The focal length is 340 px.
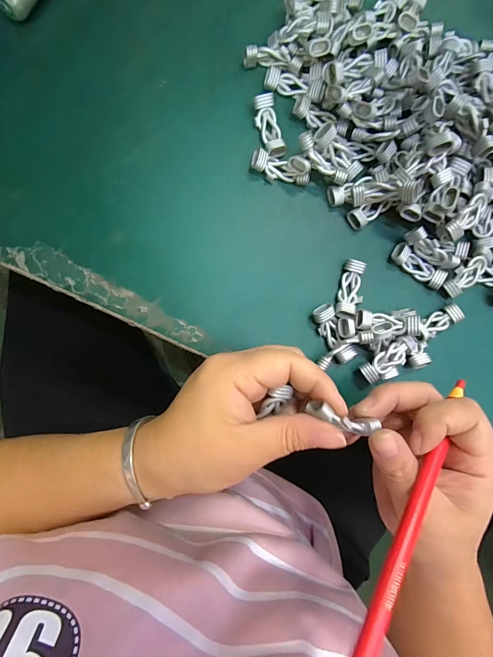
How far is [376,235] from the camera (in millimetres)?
267

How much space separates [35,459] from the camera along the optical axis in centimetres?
20.5

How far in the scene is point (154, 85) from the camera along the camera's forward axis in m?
0.255

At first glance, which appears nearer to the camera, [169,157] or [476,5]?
[169,157]

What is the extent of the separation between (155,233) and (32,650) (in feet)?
0.741

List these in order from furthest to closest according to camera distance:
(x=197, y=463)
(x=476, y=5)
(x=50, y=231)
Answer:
(x=476, y=5), (x=50, y=231), (x=197, y=463)

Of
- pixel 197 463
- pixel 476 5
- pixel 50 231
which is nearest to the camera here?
pixel 197 463

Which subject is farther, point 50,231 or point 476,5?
point 476,5

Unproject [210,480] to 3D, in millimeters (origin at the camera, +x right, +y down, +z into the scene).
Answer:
(-18, 78, 174)

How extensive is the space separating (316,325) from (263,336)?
0.041m

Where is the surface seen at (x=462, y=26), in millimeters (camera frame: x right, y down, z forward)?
(189, -264, 297)

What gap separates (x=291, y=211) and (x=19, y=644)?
0.274 m

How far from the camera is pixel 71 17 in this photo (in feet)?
0.825

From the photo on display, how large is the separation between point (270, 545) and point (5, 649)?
17.0cm

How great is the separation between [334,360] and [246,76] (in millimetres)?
228

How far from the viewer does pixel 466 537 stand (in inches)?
7.49

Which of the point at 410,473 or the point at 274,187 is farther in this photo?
the point at 274,187

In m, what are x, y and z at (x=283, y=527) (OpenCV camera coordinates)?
(0.030, 0.163, 0.278)

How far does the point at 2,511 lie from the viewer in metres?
0.199

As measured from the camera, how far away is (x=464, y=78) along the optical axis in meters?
0.261

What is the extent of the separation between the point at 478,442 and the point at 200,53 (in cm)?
32.4

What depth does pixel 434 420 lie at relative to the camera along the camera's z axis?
0.601 feet

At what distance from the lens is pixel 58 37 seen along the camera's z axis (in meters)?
0.251
